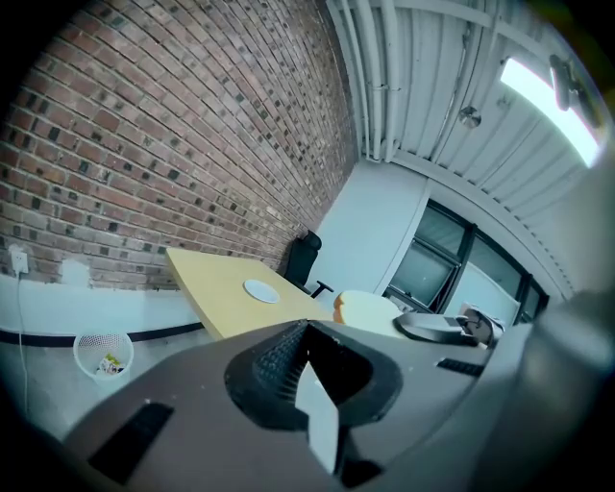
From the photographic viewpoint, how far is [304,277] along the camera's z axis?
175.7 centimetres

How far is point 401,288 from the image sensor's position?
75.54 inches

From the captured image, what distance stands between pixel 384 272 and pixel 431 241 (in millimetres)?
1055

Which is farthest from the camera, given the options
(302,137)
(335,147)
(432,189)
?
(432,189)

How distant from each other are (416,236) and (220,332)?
244.8 cm

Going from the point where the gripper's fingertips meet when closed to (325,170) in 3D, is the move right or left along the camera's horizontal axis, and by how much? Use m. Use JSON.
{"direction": "right", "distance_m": 0.182}

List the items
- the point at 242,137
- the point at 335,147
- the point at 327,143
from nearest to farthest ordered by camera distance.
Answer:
1. the point at 242,137
2. the point at 327,143
3. the point at 335,147

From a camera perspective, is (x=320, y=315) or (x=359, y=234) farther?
(x=359, y=234)

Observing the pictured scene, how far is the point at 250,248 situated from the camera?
1112 mm

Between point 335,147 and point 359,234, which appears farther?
point 359,234

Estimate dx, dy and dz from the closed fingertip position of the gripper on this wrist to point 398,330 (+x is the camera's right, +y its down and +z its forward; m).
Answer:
(0.089, 0.036, 0.019)

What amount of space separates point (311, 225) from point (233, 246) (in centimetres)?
108.5

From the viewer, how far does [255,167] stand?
0.79 meters

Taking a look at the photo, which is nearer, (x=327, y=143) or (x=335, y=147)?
(x=327, y=143)

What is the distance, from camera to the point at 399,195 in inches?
70.13

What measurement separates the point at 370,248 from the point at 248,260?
1.49 metres

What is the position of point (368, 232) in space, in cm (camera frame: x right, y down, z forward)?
(80.1, -19.9, 182.0)

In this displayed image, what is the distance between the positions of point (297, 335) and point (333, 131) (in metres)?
1.66

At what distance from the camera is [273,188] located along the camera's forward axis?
100.6 centimetres

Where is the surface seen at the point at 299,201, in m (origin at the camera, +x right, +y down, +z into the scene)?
(-0.080, -0.443, 1.359)

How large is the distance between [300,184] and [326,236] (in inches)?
36.16

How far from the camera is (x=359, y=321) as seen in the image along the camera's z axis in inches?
5.37

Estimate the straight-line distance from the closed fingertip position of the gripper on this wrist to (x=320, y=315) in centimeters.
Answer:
60.6

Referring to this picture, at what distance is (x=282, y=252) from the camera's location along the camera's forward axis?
1.56 m

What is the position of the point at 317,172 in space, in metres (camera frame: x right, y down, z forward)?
(0.100, -0.751, 1.359)

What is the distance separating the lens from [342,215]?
6.474 feet

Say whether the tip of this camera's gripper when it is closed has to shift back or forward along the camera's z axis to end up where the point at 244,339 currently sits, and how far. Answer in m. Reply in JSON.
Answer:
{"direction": "back", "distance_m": 0.037}
